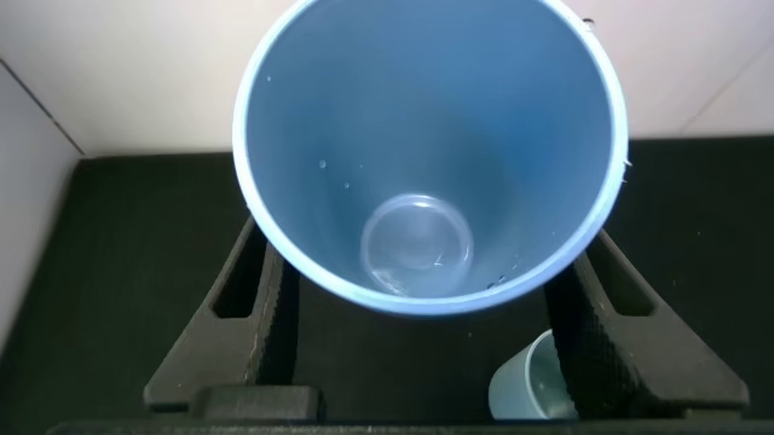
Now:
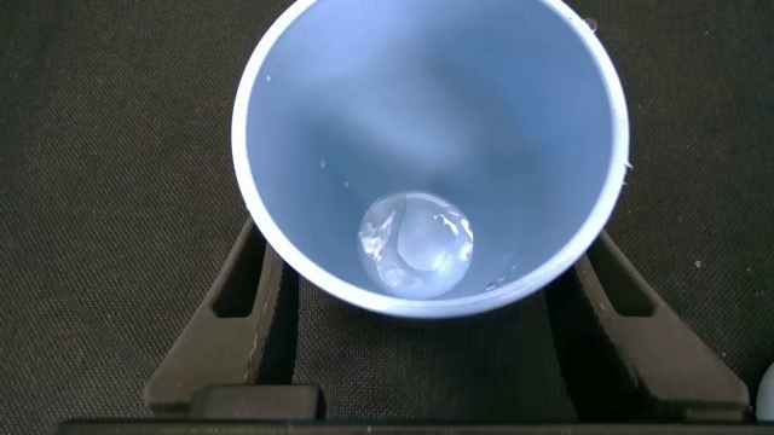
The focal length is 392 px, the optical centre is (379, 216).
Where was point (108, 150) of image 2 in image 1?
[184, 290]
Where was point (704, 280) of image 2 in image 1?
[471, 346]
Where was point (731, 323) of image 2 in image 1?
[481, 364]
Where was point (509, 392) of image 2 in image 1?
[383, 402]
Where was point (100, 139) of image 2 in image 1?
[180, 285]
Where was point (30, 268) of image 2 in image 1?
[141, 353]
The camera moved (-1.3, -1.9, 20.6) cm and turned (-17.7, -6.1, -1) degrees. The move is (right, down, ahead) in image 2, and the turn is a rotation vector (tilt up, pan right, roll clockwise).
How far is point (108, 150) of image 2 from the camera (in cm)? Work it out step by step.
In image 1: (184, 290)
Lens distortion: small
Without the rotation = (184, 290) rotated by (17.7, 6.1, 1) degrees = (235, 164)
Shift in x = 235 - 108 = 127 px
Pixels from centre = 235 - 379 = -144 px
Depth = (focal length * move right - pixels from centre * move ahead) / shift = (392 * (-1.3) - (-144) * 20.6) / 127 = (-509.6 - (-2966.4)) / 127 = 2456.8 / 127 = 19.3 cm
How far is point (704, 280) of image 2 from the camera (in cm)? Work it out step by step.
In image 1: (471, 346)
Lens distortion: small
Without the rotation = (471, 346) rotated by (17.7, 6.1, 1) degrees = (509, 224)
Shift in x = 509 - 704 = -195 px
Pixels from centre = 509 - 379 = 130 px
Depth = (focal length * move right - pixels from centre * move ahead) / shift = (392 * (-1.3) - 130 * 20.6) / (-195) = (-509.6 - 2678) / (-195) = -3187.6 / (-195) = 16.3 cm
